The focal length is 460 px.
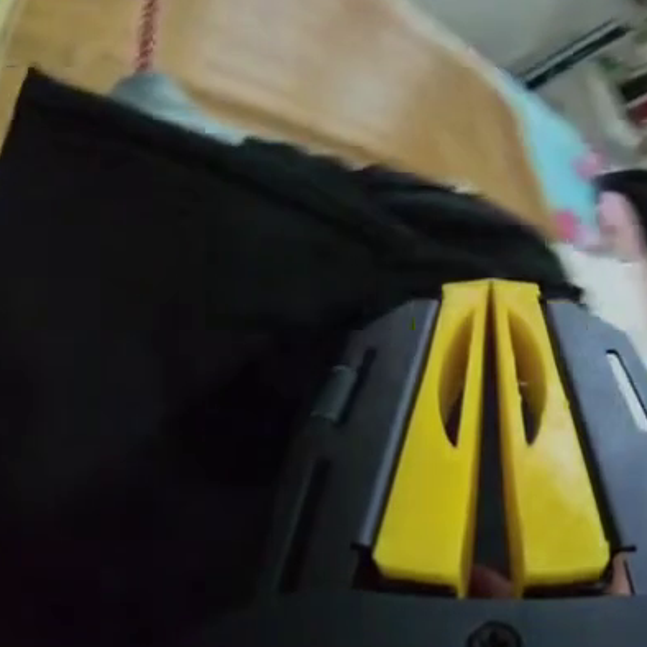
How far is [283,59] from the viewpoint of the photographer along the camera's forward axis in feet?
1.722

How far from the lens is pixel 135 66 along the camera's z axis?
1.296 ft

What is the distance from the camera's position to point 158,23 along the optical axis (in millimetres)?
419

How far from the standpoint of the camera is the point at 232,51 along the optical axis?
1.564ft

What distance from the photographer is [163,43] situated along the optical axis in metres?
0.419

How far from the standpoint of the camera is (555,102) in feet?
6.824

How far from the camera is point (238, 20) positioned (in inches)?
19.35
